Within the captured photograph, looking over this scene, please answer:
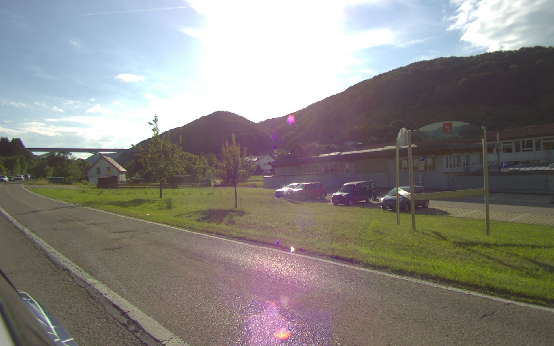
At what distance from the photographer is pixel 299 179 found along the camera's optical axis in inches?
1862

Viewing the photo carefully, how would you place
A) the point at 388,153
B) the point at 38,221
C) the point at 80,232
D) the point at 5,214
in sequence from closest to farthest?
1. the point at 80,232
2. the point at 38,221
3. the point at 5,214
4. the point at 388,153

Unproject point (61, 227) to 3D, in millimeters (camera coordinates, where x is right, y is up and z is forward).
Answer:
(-6329, -1604, 8616)

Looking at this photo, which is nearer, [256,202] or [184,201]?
[184,201]

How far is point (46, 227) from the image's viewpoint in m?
8.58

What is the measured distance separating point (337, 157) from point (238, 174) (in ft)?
90.5

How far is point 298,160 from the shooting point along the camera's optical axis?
4876 centimetres

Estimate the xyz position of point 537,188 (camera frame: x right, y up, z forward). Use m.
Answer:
(24.03, -1.45, 26.09)

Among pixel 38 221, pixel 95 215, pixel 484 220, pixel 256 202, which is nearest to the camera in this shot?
pixel 38 221

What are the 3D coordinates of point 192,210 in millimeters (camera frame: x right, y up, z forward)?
(-4052, -1907, 14487)

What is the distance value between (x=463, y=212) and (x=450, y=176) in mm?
15349

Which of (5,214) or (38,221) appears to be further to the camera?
(5,214)

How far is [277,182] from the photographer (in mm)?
51289

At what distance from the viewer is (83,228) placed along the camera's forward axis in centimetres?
837

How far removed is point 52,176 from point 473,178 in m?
85.9

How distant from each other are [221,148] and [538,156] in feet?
144

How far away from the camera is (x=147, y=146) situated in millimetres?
25479

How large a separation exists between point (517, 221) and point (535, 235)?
627 centimetres

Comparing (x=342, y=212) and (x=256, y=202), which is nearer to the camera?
(x=342, y=212)

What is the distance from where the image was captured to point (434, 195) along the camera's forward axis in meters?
28.6

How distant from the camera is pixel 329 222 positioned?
10.8 metres

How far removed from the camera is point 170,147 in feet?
85.4

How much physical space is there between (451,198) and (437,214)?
10844 mm
